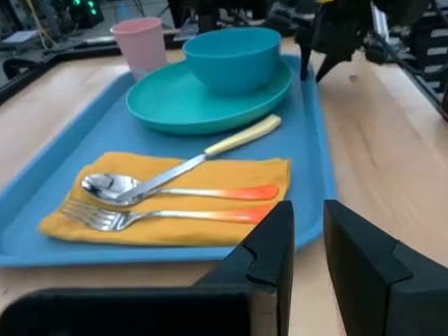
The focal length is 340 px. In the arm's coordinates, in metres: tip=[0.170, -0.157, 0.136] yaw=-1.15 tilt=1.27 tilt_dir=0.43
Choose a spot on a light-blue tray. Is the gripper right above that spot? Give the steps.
Light-blue tray: at (31, 186)
Where the gripper would land: below the picture
Error right in the picture ≈ -0.284 m
Error up in the picture ≈ 0.194 m
Picture right, in the arm's axes = (cos(yaw), sin(yaw)) = (cos(-1.15), sin(-1.15)) = (0.408, -0.913)
Picture up, in the arm's axes = (-sin(yaw), cos(yaw)) = (0.913, 0.408)
Move = error right × picture right + error up × picture up = -0.284 × (0.408, -0.913) + 0.194 × (0.913, 0.408) = (0.061, 0.338) m
New position = tip + move = (0.170, -0.157) + (0.061, 0.338) = (0.231, 0.181) m
Length of the move = √(0.061² + 0.338²) = 0.343 m
Lined up (within 0.02 m)? 0.343 ≥ 0.02, so no
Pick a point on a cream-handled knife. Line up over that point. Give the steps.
Cream-handled knife: at (244, 135)
Where the gripper would land: below the picture
Error right in the picture ≈ -0.054 m
Error up in the picture ≈ 0.274 m
Picture right, in the arm's axes = (cos(yaw), sin(yaw)) = (cos(-1.15), sin(-1.15)) = (0.408, -0.913)
Picture up, in the arm's axes = (-sin(yaw), cos(yaw)) = (0.913, 0.408)
Move = error right × picture right + error up × picture up = -0.054 × (0.408, -0.913) + 0.274 × (0.913, 0.408) = (0.228, 0.161) m
New position = tip + move = (0.170, -0.157) + (0.228, 0.161) = (0.398, 0.004) m
Length of the move = √(0.228² + 0.161²) = 0.279 m
Lined up to begin with (within 0.02 m)? 0.279 ≥ 0.02, so no
